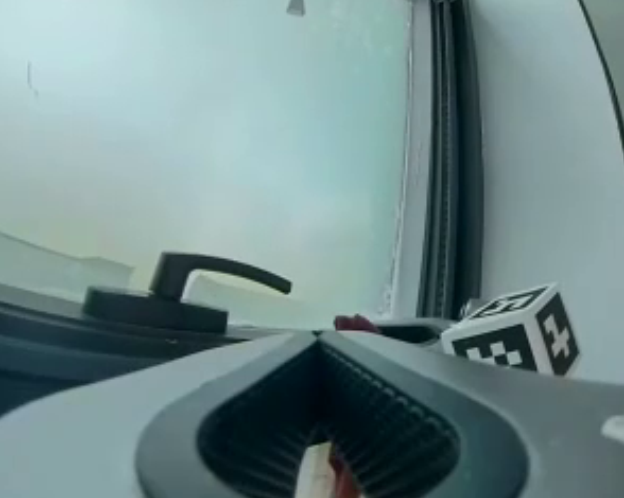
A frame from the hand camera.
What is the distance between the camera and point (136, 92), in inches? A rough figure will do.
Roughly 10 in

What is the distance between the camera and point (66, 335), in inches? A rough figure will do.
Roughly 7 in

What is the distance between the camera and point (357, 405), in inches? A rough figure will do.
Roughly 4 in

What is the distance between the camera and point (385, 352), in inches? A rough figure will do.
Roughly 4 in

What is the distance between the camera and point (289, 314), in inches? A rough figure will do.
Roughly 15 in

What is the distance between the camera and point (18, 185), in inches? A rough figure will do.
Roughly 7 in

